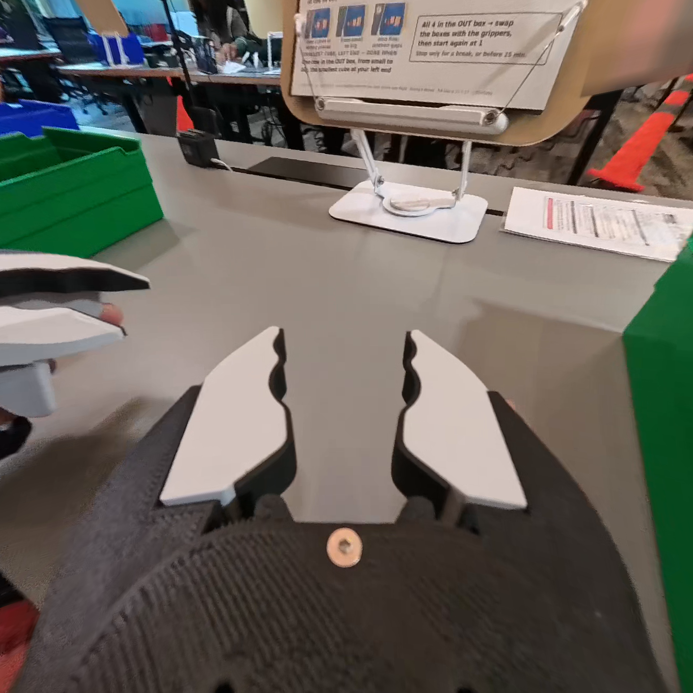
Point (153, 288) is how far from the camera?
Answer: 0.34 metres
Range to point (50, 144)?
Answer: 0.46 metres
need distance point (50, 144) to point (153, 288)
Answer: 0.36 metres
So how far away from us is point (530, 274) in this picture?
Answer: 0.35 metres
